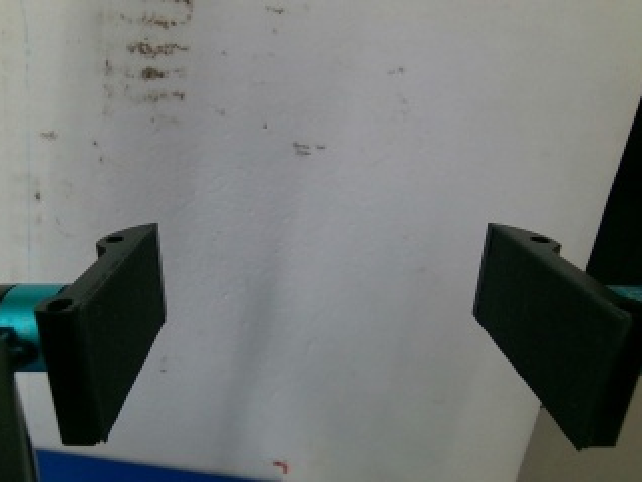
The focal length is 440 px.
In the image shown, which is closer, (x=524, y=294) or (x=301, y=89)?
(x=524, y=294)

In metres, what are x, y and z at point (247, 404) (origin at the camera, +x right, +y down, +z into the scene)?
(-0.044, 0.096, 0.253)

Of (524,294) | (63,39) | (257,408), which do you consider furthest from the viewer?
(257,408)

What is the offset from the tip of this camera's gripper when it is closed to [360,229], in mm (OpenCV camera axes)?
(21, -13, 120)

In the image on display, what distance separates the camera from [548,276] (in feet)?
0.285

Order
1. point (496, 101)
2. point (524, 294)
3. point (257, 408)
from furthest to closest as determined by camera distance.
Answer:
point (257, 408)
point (496, 101)
point (524, 294)

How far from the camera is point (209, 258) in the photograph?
0.752ft

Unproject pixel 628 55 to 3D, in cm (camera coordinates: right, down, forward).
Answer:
(14.9, -9.0, 22.5)

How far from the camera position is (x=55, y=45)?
195 mm

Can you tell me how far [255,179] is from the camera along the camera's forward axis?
222 millimetres

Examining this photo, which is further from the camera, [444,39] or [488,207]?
[488,207]

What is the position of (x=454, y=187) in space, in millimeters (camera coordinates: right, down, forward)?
(69, -28, 233)

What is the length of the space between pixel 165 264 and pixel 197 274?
0.018 m

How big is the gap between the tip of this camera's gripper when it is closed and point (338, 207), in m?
0.119

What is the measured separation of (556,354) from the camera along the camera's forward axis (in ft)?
0.278

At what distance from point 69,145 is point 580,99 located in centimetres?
25.7

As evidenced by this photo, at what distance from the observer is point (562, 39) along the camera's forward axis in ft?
0.719

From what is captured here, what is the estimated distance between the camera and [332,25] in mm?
206

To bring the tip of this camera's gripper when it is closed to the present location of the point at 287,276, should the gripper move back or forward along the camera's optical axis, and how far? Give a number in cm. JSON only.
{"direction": "forward", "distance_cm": 12.2}

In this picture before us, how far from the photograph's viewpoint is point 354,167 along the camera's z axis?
0.225 metres

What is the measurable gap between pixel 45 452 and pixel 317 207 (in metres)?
0.220

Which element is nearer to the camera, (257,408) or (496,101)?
(496,101)

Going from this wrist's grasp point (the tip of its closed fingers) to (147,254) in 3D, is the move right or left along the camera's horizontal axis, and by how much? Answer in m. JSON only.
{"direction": "left", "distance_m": 0.039}

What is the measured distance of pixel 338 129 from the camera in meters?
0.219

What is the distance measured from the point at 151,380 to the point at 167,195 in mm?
108

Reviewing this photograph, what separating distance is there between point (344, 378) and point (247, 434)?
0.223 ft

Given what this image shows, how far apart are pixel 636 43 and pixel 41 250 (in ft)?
1.041
